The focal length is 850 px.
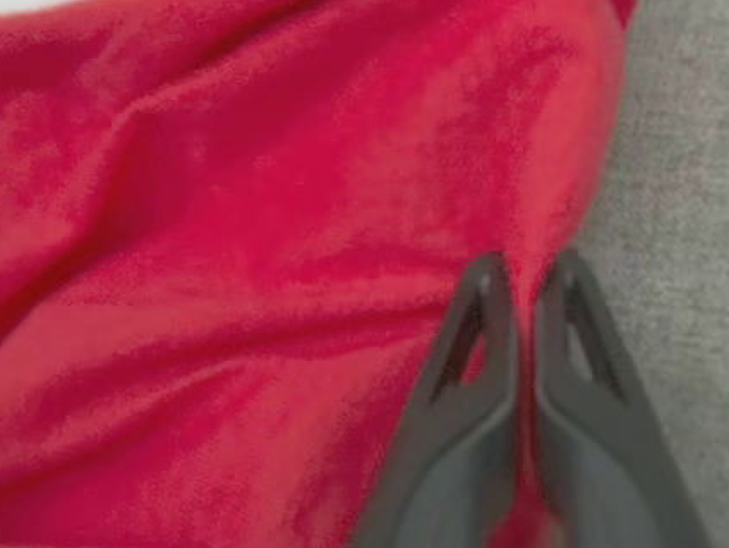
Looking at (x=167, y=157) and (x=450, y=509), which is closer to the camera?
(x=450, y=509)

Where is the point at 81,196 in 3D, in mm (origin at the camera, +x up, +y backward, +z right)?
(11, -121, -38)

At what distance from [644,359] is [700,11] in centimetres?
5.2

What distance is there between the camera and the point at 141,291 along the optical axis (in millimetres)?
122

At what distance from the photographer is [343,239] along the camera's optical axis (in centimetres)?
11.2

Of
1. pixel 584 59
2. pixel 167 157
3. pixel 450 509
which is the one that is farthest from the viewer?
pixel 167 157

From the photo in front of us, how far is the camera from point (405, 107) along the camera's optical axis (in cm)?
10.6

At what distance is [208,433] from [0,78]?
0.06m

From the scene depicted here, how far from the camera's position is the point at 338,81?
0.11 m

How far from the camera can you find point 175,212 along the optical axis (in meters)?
0.12

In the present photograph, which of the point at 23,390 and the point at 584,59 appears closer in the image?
the point at 584,59

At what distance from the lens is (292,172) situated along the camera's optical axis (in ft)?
0.37

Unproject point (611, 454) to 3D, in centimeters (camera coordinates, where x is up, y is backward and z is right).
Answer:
(-1.5, -7.0, 2.1)

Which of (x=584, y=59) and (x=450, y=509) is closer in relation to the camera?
(x=450, y=509)

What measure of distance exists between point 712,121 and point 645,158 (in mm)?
10

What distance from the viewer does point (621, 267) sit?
0.11 m

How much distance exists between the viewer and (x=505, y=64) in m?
0.10

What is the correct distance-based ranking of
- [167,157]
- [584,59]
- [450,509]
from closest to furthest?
[450,509] < [584,59] < [167,157]

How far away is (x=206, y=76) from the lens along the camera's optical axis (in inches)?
4.30

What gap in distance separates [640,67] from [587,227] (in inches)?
1.02

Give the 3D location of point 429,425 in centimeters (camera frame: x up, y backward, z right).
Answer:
(-1.4, -7.7, 0.6)

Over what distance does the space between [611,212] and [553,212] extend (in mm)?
20

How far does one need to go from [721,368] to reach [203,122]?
7.3 centimetres
